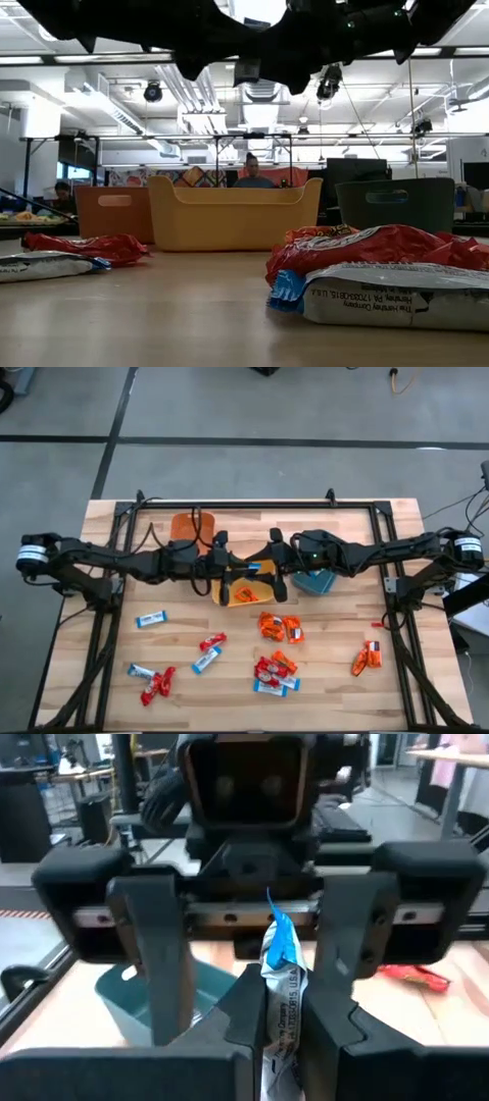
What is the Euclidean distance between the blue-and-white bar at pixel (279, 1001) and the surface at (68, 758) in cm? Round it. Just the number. 506
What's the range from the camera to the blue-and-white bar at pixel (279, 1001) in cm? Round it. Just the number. 9
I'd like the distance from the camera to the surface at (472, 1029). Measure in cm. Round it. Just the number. 39
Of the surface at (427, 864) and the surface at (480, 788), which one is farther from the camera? surface at (480, 788)
